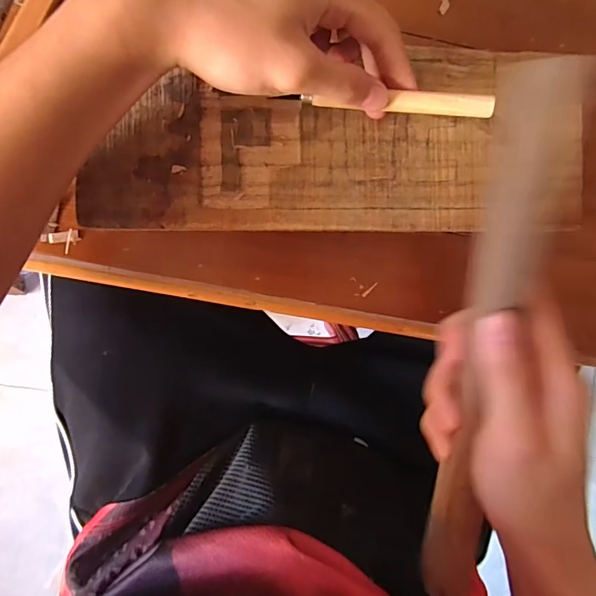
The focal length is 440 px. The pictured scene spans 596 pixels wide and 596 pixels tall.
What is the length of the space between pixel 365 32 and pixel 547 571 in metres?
0.285

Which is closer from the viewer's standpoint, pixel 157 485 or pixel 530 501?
pixel 530 501

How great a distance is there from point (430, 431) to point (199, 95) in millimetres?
246

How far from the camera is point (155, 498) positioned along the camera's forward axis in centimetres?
38.9

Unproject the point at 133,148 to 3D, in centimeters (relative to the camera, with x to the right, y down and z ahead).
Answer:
(-9.7, -8.9, 24.1)

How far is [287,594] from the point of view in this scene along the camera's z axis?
0.304 meters

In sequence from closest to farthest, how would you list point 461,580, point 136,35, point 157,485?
point 136,35 → point 461,580 → point 157,485

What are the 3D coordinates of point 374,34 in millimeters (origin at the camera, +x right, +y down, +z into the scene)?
(39, -136, 205)

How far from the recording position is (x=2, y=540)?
1043mm

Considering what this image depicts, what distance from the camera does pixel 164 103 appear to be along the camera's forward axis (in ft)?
0.784

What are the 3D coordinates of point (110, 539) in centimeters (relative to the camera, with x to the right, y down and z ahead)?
(-15.2, 18.7, 38.1)

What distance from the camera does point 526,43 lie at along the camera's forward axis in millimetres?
296

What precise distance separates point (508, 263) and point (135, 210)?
8.48 inches

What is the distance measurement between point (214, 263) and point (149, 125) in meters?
0.098

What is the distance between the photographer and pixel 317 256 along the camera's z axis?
0.301 metres

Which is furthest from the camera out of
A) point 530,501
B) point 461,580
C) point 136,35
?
point 461,580

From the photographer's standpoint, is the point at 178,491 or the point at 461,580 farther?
the point at 178,491

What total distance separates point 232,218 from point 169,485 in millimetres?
254

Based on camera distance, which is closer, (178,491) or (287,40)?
(287,40)

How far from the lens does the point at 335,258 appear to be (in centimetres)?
30.2

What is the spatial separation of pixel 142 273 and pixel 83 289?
0.132 metres

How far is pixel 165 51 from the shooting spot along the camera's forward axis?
17.4 centimetres

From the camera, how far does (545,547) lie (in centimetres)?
23.8
